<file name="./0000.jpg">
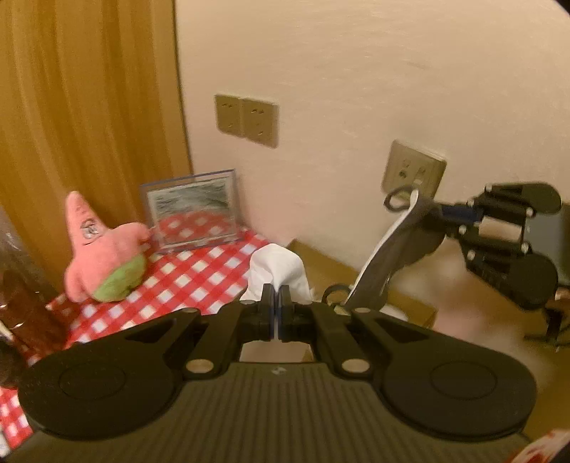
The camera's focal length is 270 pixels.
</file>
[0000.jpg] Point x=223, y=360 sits 63 mm from the camera.
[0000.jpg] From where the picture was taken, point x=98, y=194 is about 508 mm away.
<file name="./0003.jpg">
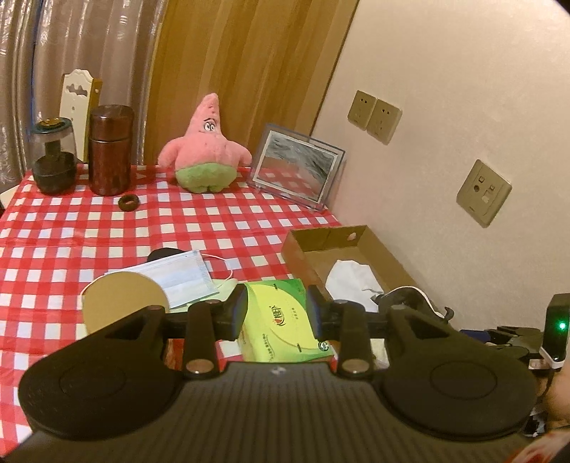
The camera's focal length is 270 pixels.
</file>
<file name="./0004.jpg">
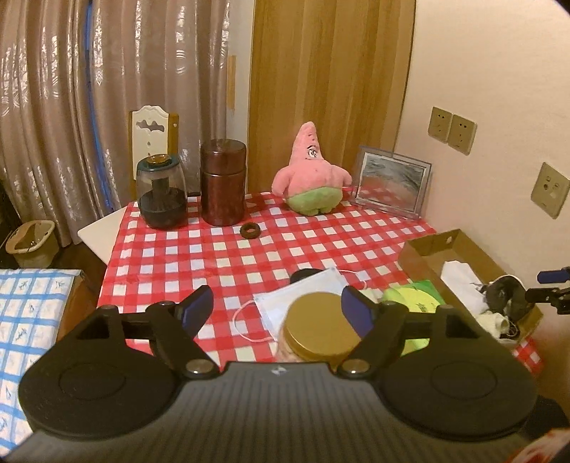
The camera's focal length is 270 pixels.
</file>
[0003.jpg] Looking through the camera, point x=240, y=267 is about 475 mm away.
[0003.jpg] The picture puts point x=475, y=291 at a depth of 360 mm.
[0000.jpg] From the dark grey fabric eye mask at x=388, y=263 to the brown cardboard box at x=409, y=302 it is 272 mm.
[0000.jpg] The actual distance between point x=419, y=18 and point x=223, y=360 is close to 369 mm.
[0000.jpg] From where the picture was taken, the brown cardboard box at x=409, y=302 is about 444 mm away.
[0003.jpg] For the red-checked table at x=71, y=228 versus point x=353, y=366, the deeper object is the red-checked table at x=71, y=228.
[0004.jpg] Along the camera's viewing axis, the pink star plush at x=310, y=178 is 639 mm out.
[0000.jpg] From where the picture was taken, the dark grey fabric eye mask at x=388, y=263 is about 241 mm away.
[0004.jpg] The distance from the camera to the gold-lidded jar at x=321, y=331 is 266 mm.
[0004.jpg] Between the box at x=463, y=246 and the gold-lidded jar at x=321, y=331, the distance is 527 mm.
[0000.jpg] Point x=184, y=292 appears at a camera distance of 526 mm.
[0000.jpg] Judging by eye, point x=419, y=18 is 210 mm from the camera.
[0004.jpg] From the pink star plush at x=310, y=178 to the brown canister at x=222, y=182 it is 212 mm.
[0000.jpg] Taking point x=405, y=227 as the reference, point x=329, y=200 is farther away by 257 mm.
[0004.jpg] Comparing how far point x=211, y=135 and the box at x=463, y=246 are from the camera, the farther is point x=211, y=135.
